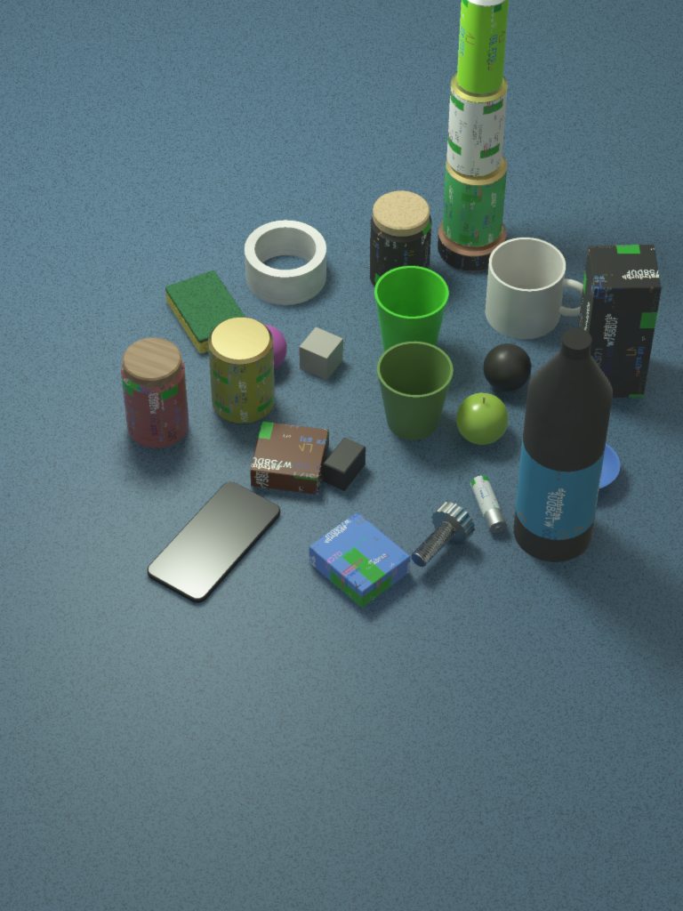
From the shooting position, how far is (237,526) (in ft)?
7.807

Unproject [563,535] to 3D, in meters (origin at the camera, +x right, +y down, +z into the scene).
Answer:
(0.242, 0.087, 2.322)

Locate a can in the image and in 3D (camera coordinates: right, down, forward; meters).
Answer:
(476,130), at (0.158, -0.381, 2.495)

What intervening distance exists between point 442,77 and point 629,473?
73.0 centimetres

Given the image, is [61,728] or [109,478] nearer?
[61,728]

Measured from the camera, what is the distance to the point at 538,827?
2.139 m

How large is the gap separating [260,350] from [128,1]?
2.675ft

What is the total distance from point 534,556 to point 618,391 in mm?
264

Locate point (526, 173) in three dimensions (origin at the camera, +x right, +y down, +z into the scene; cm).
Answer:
(24.1, -36.6, 277.4)

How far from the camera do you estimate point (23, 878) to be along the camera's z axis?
2.100 meters

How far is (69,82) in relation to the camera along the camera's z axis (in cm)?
289.1

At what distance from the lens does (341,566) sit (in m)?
2.316

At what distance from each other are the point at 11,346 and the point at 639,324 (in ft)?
2.468

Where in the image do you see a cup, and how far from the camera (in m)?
(410, 305), 2.552 m

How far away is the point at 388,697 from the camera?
2.241 meters

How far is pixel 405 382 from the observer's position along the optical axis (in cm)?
248.9

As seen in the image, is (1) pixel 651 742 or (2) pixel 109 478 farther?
(2) pixel 109 478

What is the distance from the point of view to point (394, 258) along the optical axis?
2571mm

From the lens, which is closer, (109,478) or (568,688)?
(568,688)
